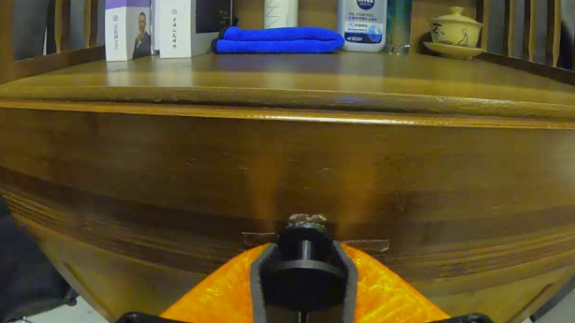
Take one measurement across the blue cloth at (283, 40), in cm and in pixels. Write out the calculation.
Real size: about 13.5 cm
Opposite edges: (215, 40), (344, 40)
Size in pixels = 344 - 215 = 129 px
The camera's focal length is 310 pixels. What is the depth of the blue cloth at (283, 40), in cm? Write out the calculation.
Depth = focal length * real size / size in pixels = 310 * 13.5 / 129 = 32.4 cm
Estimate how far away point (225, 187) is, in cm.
13.9
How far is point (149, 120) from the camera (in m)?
0.129
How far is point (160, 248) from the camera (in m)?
0.158
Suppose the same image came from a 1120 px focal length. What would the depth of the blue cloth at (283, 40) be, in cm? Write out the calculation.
Depth = focal length * real size / size in pixels = 1120 * 13.5 / 129 = 117.2 cm
